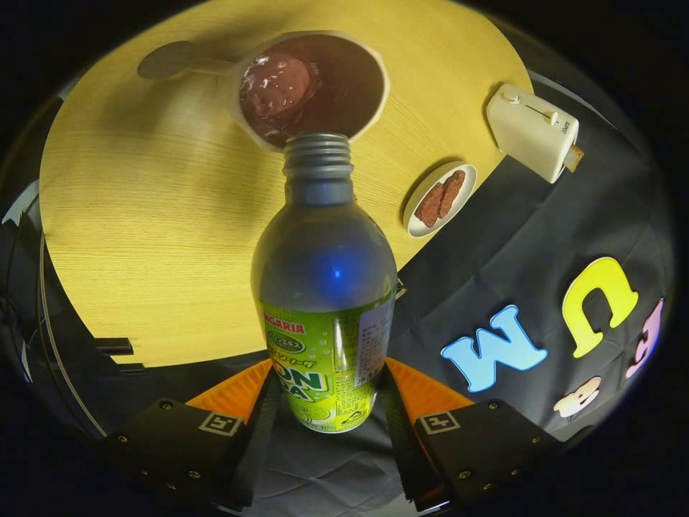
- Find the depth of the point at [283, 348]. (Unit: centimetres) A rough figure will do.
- 9cm
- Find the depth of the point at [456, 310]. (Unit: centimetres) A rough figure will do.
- 66cm
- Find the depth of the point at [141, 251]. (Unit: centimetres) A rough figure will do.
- 20cm
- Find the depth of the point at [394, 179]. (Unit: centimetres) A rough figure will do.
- 33cm
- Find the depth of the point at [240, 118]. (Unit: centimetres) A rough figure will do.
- 9cm
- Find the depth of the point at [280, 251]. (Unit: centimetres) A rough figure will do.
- 8cm
